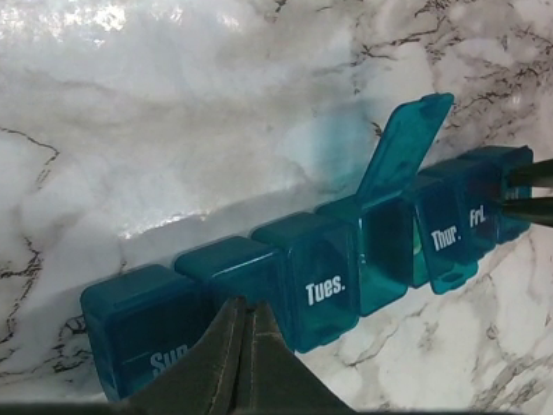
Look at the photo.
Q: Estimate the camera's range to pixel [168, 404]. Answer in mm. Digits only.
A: 78
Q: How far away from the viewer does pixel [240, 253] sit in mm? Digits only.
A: 159
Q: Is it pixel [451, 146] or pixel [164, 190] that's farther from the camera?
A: pixel [451, 146]
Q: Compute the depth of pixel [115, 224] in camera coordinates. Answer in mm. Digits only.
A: 150
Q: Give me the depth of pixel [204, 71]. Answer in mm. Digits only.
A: 160
